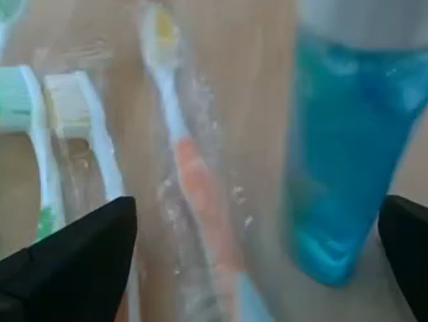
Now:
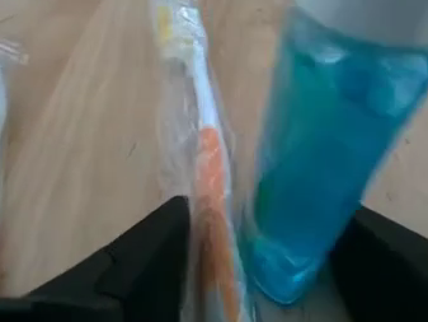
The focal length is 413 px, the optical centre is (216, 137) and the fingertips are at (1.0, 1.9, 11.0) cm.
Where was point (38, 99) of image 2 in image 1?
[129, 92]
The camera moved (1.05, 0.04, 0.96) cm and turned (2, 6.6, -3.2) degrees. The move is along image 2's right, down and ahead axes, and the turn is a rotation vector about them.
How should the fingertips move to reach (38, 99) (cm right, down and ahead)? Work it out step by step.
Same point in image 1: (129, 92)
Lens distortion: small
With the camera's turn undone = (129, 92) rotated by (-2, -6.6, 3.2) degrees = (81, 99)
Shift in x = 81 − 38 = 43 px
Pixels from centre = 81 − 216 = -135 px
Depth = (focal length × move right − pixels from centre × move ahead) / shift = (413 × 1.05 − (-135) × 0.96) / 43 = (433.65 − (-129.6)) / 43 = 563.25 / 43 = 13.1 cm
Right of the camera = (x − centre x) × depth / focal length = (38 − 216) × 13.1 / 413 = -5.6 cm
Down from the camera = (y − centre y) × depth / focal length = (99 − 137) × 13.1 / 413 = -1.2 cm
Offset = (right, down, depth) − fingertips = (-5.6, -1.2, 13.1) − (1.0, 1.9, 11.0) = (-6.6, -3.1, 2.1) cm
Between the fingers? no
